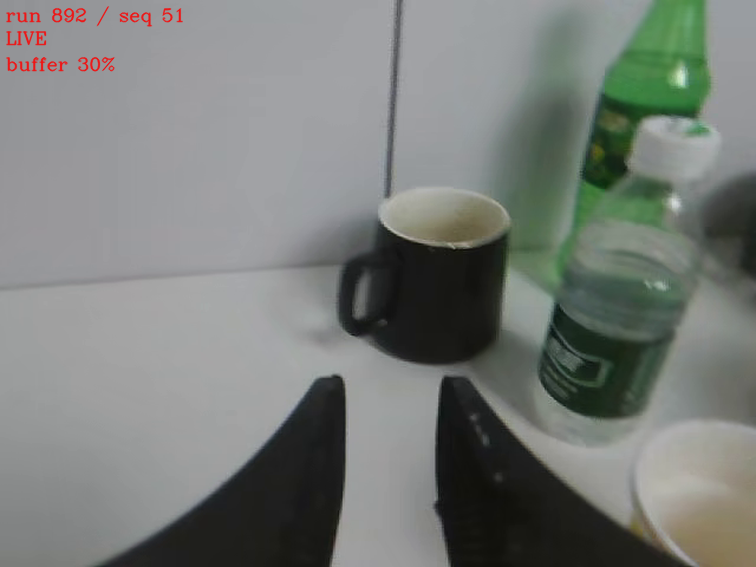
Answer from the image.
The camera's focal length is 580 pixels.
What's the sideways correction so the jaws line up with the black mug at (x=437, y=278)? right by 3.0cm
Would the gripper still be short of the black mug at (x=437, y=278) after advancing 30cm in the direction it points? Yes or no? no
